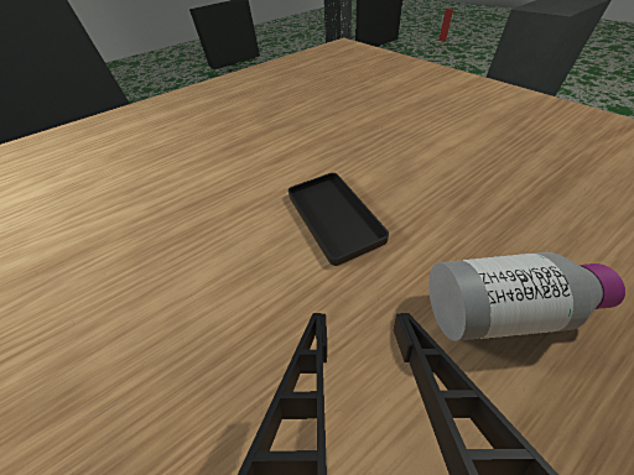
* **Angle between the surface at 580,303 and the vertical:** 45°
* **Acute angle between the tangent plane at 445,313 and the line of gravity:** 0°
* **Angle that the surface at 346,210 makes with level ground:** 0°
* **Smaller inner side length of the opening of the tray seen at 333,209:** 5.8 centimetres
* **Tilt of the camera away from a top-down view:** 40°
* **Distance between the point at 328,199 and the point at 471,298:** 17.5 centimetres
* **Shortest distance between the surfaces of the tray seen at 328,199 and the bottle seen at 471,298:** 5.3 centimetres
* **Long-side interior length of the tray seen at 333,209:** 10.9 centimetres
